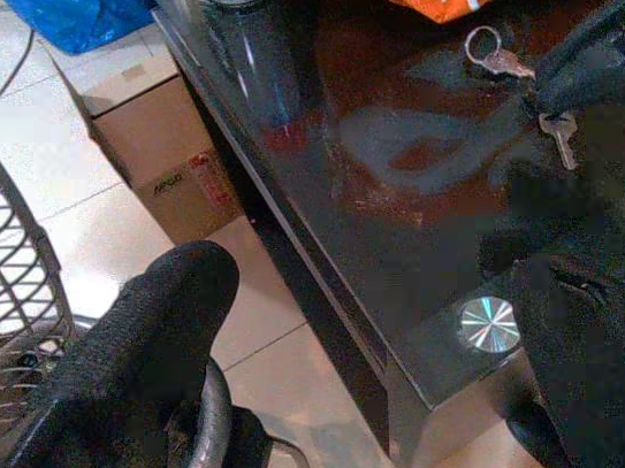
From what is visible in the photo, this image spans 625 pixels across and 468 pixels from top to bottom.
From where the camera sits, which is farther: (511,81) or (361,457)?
(361,457)

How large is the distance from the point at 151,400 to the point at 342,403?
751 millimetres

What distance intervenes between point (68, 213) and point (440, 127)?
940 mm

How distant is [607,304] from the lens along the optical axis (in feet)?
0.235

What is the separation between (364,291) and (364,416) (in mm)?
583

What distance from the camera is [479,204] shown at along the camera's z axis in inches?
9.85

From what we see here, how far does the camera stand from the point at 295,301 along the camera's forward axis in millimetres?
861

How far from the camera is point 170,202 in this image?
87.3cm

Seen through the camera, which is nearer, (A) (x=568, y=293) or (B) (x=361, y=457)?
(A) (x=568, y=293)

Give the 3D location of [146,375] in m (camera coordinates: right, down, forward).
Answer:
(-0.024, 0.020, 0.068)

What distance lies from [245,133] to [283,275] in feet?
1.891

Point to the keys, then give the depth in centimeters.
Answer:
[501, 62], 29.7 centimeters

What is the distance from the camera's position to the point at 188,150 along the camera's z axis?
0.827 m

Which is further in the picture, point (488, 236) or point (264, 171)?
point (264, 171)

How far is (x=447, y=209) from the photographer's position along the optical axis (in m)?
0.253

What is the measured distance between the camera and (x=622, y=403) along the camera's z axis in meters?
0.065

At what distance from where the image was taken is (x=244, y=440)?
0.357 m

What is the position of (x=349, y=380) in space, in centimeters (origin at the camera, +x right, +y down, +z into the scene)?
(6.3, 24.9, 78.5)
